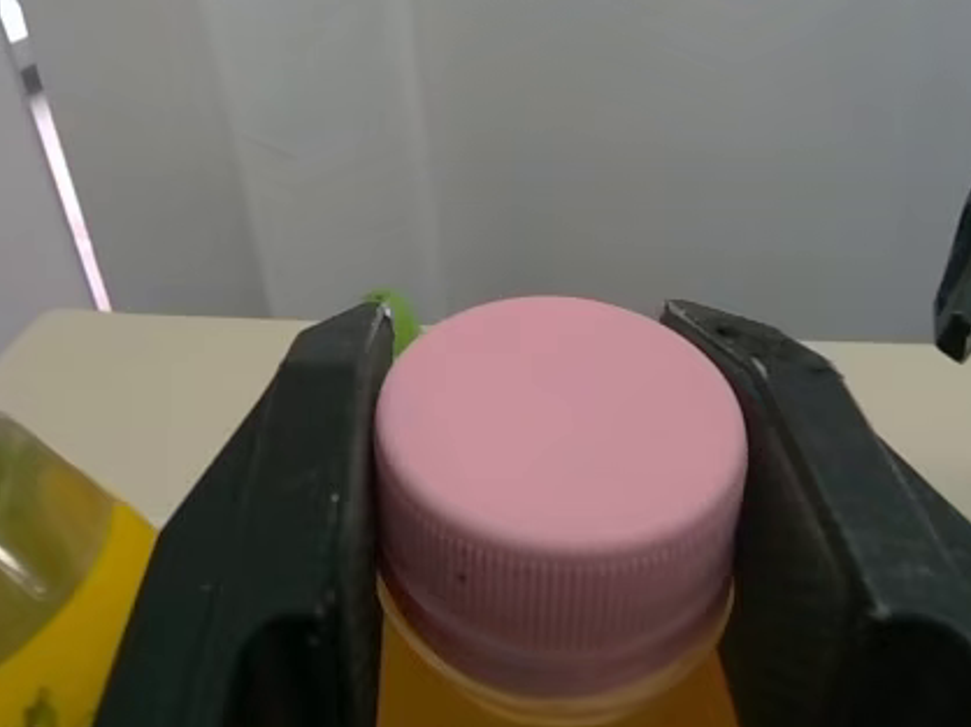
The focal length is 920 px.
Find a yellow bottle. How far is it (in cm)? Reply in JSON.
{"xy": [563, 444], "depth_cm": 7.2}
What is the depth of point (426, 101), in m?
0.832
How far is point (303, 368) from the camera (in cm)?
7.9
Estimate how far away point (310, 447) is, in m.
0.070
